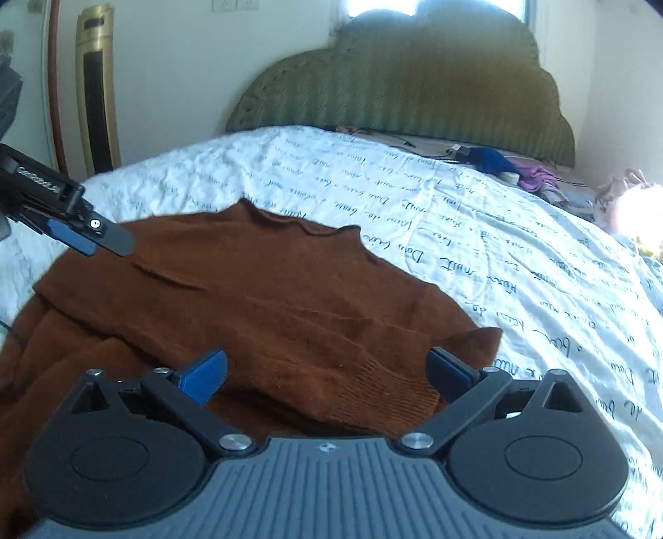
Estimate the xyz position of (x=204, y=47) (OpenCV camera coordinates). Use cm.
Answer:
(-44.4, -83.2, 82.4)

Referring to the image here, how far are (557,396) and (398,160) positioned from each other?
0.620m

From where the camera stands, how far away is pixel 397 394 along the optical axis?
0.203 metres

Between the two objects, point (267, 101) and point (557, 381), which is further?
point (267, 101)

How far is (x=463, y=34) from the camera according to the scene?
0.950 m

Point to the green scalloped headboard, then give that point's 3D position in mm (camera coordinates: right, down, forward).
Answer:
(398, 87), at (289, -770, 1065)

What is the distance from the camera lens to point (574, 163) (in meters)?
1.578

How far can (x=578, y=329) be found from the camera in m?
0.265

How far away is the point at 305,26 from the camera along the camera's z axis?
2.878 feet

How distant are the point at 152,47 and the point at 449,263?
1.199 metres

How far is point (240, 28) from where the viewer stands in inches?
32.32

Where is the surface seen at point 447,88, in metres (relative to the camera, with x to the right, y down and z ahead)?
(0.530, -0.828, 1.104)

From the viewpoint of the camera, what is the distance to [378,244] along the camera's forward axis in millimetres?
374

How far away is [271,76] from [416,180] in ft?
2.488

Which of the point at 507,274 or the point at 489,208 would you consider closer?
the point at 507,274

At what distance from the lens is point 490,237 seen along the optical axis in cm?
42.5

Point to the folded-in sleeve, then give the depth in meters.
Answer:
[385,390], 0.206 meters

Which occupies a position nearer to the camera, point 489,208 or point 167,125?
point 489,208

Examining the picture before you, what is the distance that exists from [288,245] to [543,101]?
1.837 meters
